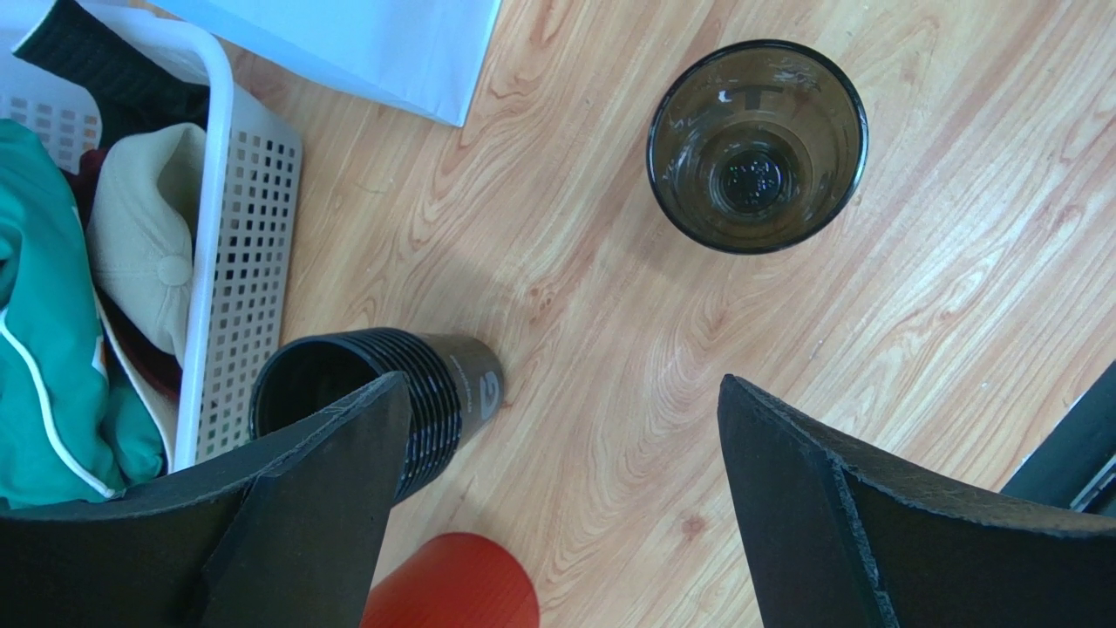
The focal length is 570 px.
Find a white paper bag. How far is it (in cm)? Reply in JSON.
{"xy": [393, 51], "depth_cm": 29.0}
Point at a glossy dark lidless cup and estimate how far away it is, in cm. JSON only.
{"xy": [757, 140], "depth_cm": 32.0}
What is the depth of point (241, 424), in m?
0.395
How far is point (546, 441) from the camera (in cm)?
37.6
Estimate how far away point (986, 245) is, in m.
0.293
